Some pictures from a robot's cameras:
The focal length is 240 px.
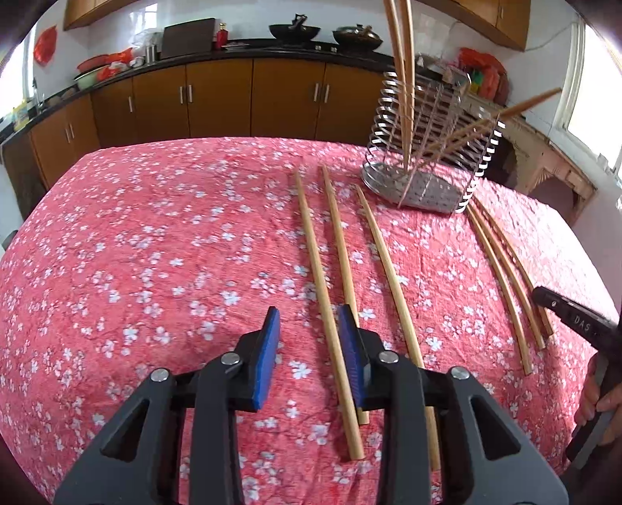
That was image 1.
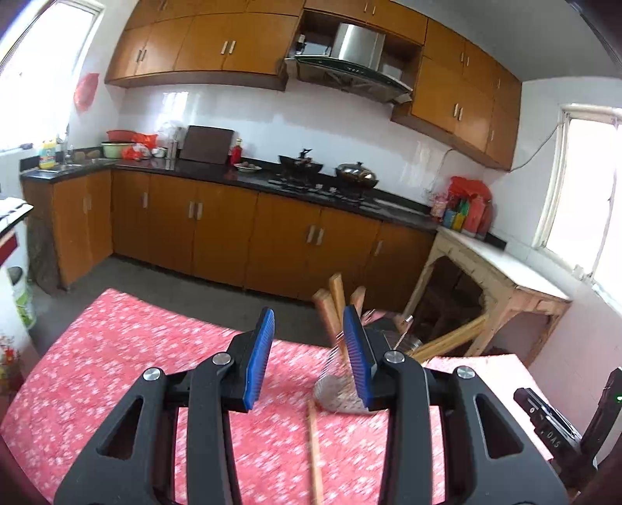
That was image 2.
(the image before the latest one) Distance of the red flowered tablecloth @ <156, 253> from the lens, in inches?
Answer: 6
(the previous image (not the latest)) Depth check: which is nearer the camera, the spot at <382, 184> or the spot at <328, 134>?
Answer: spot at <382, 184>
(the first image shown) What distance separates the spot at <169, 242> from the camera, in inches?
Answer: 7
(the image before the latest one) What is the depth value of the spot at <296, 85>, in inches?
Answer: 41
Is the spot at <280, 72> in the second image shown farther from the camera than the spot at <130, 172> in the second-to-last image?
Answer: Yes
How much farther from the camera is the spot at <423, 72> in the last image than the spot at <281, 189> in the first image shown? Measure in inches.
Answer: 37
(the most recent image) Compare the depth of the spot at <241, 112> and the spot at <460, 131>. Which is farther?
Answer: spot at <241, 112>
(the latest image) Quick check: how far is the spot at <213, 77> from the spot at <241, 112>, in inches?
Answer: 15
